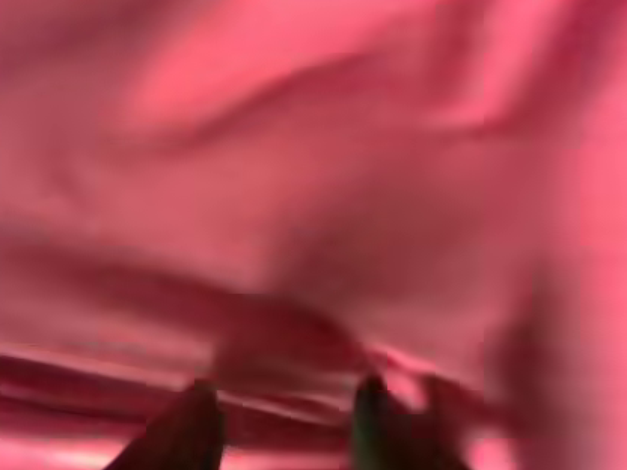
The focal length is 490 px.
Along the camera's viewing axis, pixel (626, 189) is 8 cm out.
Along the camera's viewing axis, pixel (247, 321) is 9 cm out.
From the lens, pixel (388, 309) is about 9 cm away.
The depth at pixel (581, 160) is 8 cm.
